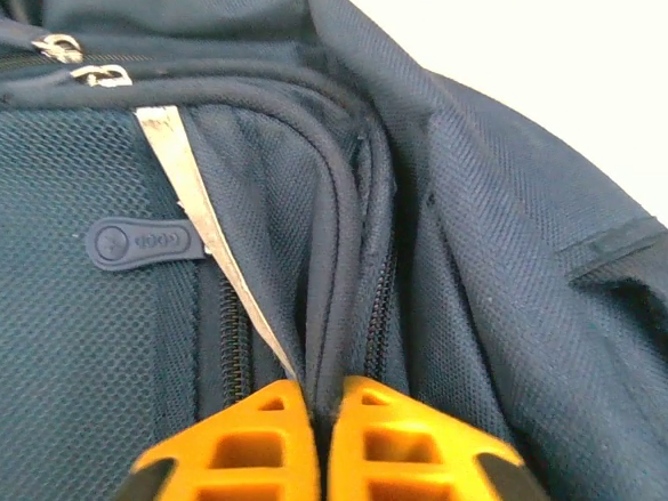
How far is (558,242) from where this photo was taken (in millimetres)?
92

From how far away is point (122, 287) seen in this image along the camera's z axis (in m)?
0.11

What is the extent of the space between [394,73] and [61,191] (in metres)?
0.09

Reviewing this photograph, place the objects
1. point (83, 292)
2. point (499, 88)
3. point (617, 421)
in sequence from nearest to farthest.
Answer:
point (617, 421)
point (83, 292)
point (499, 88)

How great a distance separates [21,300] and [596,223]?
0.440ft

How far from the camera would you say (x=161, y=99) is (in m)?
0.11

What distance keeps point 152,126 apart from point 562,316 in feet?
0.33

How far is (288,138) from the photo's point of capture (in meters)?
0.11

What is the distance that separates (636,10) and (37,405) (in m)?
0.21

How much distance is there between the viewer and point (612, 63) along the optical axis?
144 millimetres

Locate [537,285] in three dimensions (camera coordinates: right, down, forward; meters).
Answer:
(0.037, 0.006, 0.083)

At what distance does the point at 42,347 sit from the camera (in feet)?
0.35

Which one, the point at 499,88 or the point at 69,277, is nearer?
the point at 69,277

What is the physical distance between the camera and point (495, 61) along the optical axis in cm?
15.3

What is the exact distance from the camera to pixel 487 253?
0.278 ft

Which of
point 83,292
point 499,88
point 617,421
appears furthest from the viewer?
point 499,88

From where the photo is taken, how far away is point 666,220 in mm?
136

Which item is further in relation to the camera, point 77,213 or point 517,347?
point 77,213

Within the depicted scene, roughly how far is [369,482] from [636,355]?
6.0 cm

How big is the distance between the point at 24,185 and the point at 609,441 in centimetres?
13.9

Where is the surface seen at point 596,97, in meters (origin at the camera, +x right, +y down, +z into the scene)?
(0.084, -0.049, 0.144)

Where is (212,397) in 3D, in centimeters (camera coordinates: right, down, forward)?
(-2.9, 3.5, 10.5)
